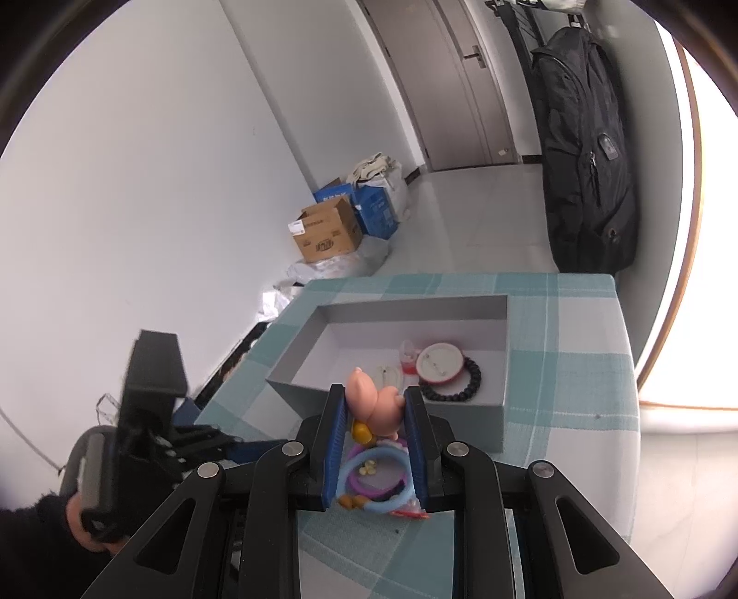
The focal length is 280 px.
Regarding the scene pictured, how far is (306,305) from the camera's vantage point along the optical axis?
417 millimetres

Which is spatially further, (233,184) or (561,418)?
(233,184)

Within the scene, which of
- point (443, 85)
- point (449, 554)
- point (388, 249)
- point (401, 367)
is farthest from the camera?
point (443, 85)

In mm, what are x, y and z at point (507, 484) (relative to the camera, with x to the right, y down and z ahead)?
(37, 47, 65)

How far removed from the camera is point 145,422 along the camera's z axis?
0.087 meters

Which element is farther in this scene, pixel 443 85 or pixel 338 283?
pixel 443 85

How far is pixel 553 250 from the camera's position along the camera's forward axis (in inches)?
18.26

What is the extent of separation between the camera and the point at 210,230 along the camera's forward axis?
3.140 feet

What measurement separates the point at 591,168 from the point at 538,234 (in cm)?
94.7

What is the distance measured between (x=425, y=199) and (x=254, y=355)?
5.905 ft

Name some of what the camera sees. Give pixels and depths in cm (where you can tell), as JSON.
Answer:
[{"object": "black bead bracelet", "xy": [455, 392]}, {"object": "bangles", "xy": [374, 454]}, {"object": "hanging backpack", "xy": [586, 152], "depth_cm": 26.0}]

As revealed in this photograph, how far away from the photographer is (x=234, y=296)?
108.5 centimetres

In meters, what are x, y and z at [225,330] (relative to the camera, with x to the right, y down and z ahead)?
(-0.628, 0.041, 1.065)

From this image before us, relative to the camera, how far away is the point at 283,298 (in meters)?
1.165

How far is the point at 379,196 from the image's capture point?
1.406m

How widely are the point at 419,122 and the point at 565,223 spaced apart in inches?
91.62

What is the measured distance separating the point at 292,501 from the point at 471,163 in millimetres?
2682

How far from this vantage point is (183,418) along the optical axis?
31.64 inches
